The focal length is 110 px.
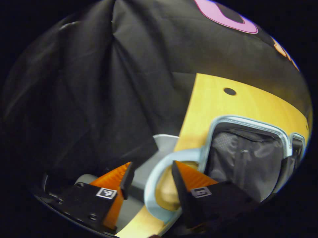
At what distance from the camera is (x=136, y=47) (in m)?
0.38

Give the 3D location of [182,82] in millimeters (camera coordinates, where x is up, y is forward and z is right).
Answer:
(219, 526, 126)

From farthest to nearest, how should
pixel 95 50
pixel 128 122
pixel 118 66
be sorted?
pixel 128 122
pixel 118 66
pixel 95 50

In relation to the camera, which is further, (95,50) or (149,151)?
(149,151)

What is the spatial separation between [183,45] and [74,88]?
1.684 feet

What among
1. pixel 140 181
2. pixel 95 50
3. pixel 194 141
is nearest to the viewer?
pixel 194 141

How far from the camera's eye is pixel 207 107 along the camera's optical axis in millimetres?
292

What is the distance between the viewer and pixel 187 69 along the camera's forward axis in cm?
45.3

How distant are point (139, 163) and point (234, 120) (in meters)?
0.83

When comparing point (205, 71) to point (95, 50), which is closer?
point (95, 50)

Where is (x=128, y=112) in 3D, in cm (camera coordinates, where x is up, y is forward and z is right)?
(4.1, 56.7, -16.9)

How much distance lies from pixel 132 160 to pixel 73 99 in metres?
0.64

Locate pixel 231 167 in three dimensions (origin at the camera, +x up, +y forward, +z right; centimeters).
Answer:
(-9.3, 13.2, 12.6)

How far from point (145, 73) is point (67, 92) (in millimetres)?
393

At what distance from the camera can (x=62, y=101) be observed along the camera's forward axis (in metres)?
0.29

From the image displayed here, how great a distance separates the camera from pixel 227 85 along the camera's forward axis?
1.194ft

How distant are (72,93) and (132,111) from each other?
34.0 cm

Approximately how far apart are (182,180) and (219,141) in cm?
12.3

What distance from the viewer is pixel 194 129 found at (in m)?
0.24

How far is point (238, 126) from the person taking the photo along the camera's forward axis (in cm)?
16.5

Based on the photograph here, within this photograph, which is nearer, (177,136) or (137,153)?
(137,153)

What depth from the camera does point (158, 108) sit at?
685 mm

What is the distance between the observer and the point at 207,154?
0.446 feet
